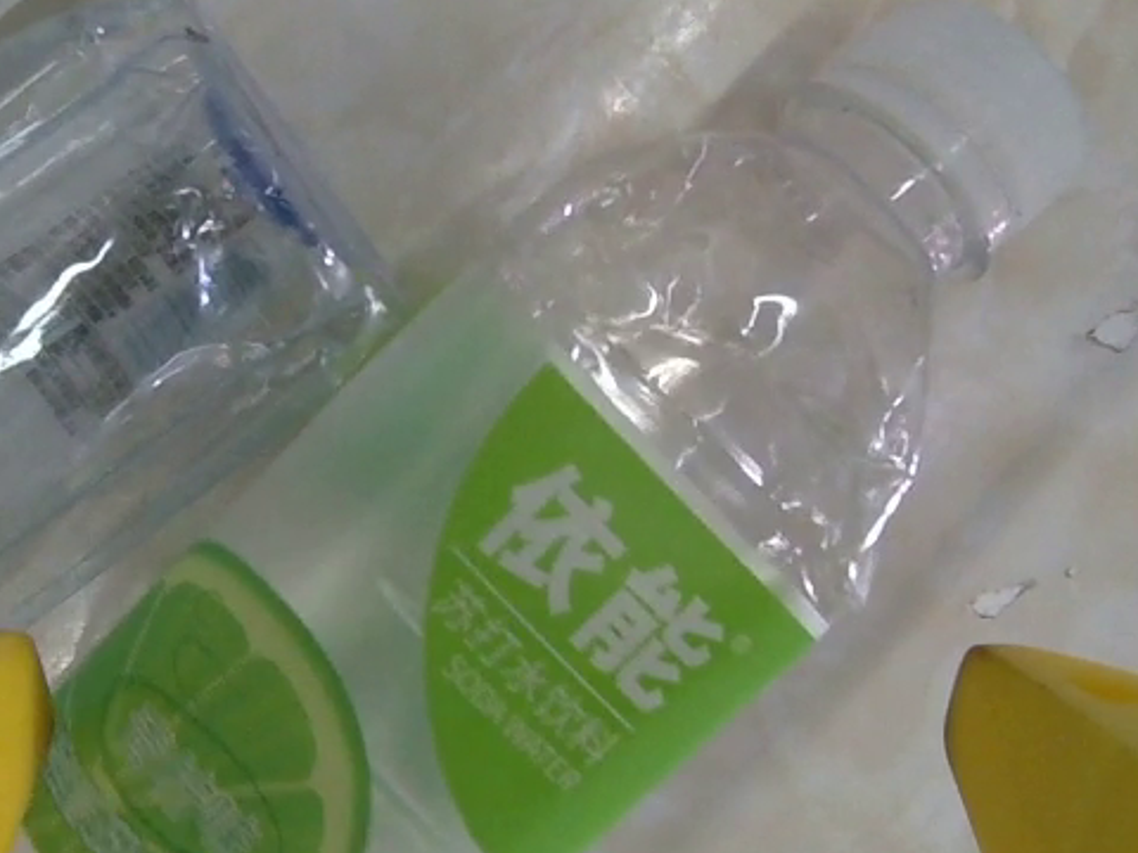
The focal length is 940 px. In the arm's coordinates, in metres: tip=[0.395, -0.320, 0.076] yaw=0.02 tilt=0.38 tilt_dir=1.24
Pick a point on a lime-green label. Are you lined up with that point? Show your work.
Lime-green label: pixel (598, 633)
Spot straight below the gripper: (499, 686)
Offset right in the image ≈ 0.010 m
Offset up in the image ≈ 0.005 m
Image right, in the arm's axes = (cos(yaw), sin(yaw)) = (cos(0.02), sin(0.02)) = (1.000, 0.020)
Image up, in the arm's axes = (-sin(yaw), cos(yaw)) = (-0.020, 1.000)
Move = offset right × image right + offset up × image up = 0.010 × (1.000, 0.020) + 0.005 × (-0.020, 1.000) = (0.010, 0.005) m
Goal = tip + move = (0.395, -0.320) + (0.010, 0.005) = (0.405, -0.315) m
Length of the move = √(0.010² + 0.005²) = 0.011 m
Lined up (within 0.02 m)? 0.011 < 0.02, so yes
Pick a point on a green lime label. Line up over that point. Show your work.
Green lime label: pixel (205, 775)
Spot straight below the gripper: (499, 686)
Offset right in the image ≈ -0.029 m
Offset up in the image ≈ -0.009 m
Image right, in the arm's axes = (cos(yaw), sin(yaw)) = (cos(0.02), sin(0.02)) = (1.000, 0.020)
Image up, in the arm's axes = (-sin(yaw), cos(yaw)) = (-0.020, 1.000)
Move = offset right × image right + offset up × image up = -0.029 × (1.000, 0.020) + (-0.009) × (-0.020, 1.000) = (-0.029, -0.010) m
Goal = tip + move = (0.395, -0.320) + (-0.029, -0.010) = (0.366, -0.330) m
Length of the move = √((-0.029)² + (-0.010)²) = 0.031 m
Lined up already (within 0.02 m)? 0.031 ≥ 0.02, so no
